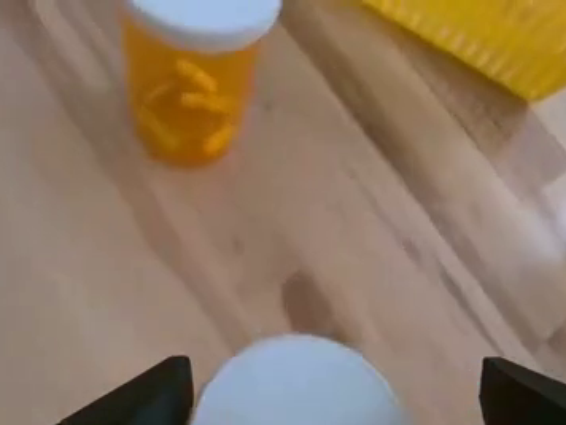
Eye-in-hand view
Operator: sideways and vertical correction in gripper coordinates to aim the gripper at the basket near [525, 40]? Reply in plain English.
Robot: Move the gripper 82 mm to the right and 76 mm up.
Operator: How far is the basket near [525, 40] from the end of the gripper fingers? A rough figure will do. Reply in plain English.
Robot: Close to 174 mm.
